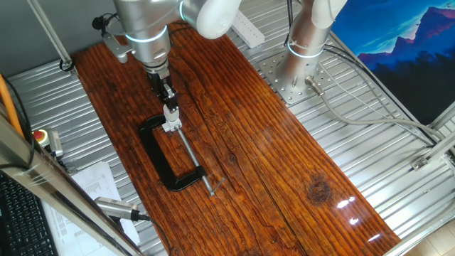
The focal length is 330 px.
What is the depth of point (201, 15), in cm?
67.3
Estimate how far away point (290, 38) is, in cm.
110.3
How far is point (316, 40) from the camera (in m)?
1.04
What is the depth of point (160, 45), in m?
0.78
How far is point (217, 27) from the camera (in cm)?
70.0
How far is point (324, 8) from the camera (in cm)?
91.7
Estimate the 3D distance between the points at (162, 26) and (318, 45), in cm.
54.7
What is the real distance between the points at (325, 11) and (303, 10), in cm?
7.7
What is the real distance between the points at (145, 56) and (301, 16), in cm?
50.4
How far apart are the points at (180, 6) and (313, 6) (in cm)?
41.2
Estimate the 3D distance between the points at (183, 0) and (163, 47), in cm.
13.6
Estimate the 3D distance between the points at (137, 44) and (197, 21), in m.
0.17
